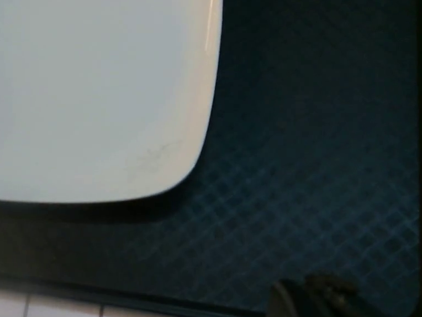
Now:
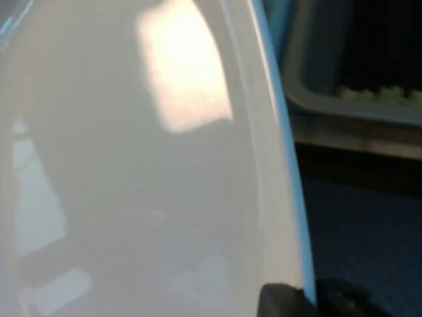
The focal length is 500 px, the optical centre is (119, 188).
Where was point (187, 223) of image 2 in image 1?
out of view
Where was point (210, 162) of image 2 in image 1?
out of view
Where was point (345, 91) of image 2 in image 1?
out of view
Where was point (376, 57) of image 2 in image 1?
out of view
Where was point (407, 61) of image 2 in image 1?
out of view
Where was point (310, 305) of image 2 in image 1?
on the gripper
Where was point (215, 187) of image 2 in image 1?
out of view
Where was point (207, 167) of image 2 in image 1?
out of view
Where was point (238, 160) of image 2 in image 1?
out of view
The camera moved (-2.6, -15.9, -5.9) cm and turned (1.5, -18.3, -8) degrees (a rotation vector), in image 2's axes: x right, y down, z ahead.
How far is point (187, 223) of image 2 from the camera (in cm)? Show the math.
In image 1: out of view, so can't triangulate
Depth ≈ 14.9 cm
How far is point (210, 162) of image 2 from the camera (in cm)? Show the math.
In image 1: out of view, so can't triangulate
Depth ≈ 14.1 cm
